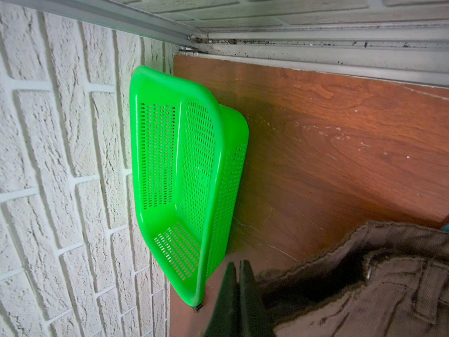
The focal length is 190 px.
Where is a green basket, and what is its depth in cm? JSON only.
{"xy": [189, 135], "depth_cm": 41.0}
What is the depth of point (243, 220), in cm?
35.6
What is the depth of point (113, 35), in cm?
33.5
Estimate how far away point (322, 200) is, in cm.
24.5
